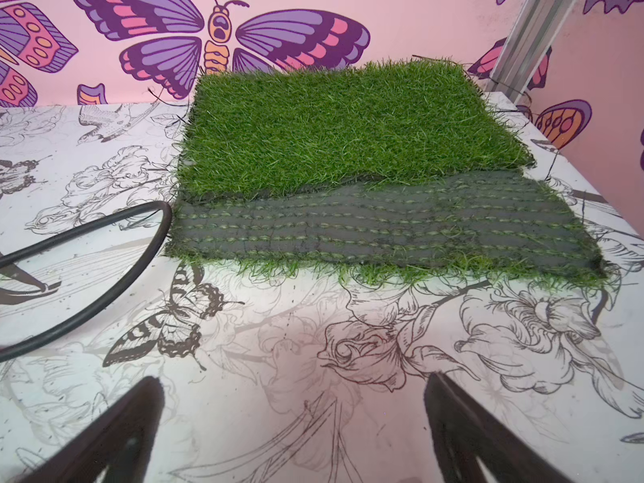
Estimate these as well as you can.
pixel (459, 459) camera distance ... 8.7 cm
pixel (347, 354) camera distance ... 17.7 cm
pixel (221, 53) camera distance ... 35.9 cm
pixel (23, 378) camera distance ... 15.2 cm
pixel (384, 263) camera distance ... 20.6 cm
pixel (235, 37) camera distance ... 34.9 cm
